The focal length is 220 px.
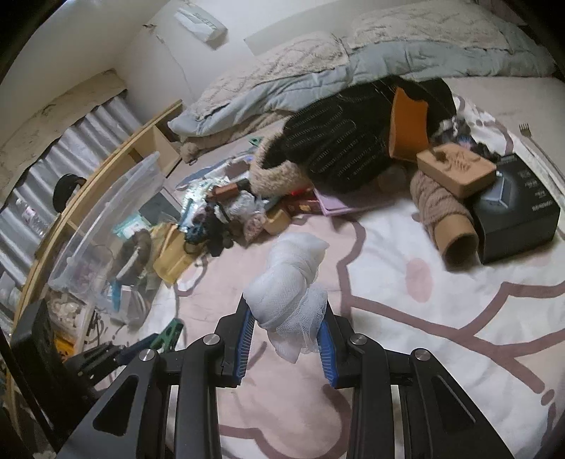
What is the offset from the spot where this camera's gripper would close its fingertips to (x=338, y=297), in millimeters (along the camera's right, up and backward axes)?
(51, -16, -74)

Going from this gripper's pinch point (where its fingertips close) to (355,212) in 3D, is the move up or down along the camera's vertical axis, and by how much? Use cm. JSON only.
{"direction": "up", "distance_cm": 7.3}

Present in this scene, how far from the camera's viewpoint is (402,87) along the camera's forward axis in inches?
7.87

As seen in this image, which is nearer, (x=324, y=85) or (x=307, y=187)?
(x=307, y=187)

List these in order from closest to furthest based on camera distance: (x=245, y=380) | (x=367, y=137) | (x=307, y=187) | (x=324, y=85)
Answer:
(x=245, y=380) → (x=367, y=137) → (x=307, y=187) → (x=324, y=85)

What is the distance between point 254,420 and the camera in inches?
6.02

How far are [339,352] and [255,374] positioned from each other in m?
0.15

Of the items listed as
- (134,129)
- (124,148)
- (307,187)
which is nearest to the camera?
(307,187)

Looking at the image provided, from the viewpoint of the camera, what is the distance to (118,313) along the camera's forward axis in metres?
0.33

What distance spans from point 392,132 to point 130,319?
54.2cm

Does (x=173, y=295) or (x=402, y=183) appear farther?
(x=173, y=295)

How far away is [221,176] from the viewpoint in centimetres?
56.4

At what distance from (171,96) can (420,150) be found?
149.4 cm

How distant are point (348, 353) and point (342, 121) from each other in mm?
245

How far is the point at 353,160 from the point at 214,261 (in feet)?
0.87

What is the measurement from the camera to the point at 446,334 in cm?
12.6

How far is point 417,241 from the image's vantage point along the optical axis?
7.63 inches

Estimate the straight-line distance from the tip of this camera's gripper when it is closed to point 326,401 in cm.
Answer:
10.1

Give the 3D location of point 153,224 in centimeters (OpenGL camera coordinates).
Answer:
(-37.4, 5.3, -54.1)

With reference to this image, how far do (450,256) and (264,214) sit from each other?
0.24 meters

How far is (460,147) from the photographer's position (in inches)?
6.38

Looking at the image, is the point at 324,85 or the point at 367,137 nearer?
the point at 367,137

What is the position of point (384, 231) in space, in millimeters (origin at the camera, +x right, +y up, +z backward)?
(110, 13, -222)

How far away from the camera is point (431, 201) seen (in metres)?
0.17

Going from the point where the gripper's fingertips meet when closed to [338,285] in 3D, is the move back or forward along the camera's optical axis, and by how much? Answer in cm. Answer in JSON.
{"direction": "forward", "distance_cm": 8.2}

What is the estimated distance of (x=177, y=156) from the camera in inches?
41.64

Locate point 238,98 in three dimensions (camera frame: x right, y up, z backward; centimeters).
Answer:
(-17.3, 54.9, -68.3)
